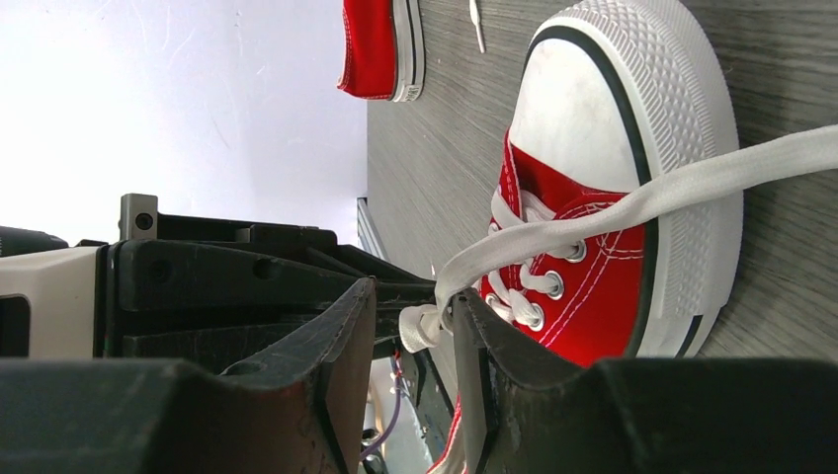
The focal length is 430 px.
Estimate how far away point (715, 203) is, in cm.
11.1
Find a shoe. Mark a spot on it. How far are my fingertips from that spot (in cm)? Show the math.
Where the fingertips would meet: pixel (412, 286), depth ≈ 14.9 cm
Shoe: pixel (382, 24), depth ≈ 35.2 cm
Forward = object depth - fingertip depth = 35.2 - 14.9 = 20.3 cm
Right of the fingertips ≈ -2.9 cm
Down from the fingertips ≈ -19.4 cm
Total distance = √(forward² + right² + down²) = √(20.3² + (-2.9)² + (-19.4)²) = 28.2 cm
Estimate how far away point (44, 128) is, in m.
0.578
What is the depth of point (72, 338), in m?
0.133
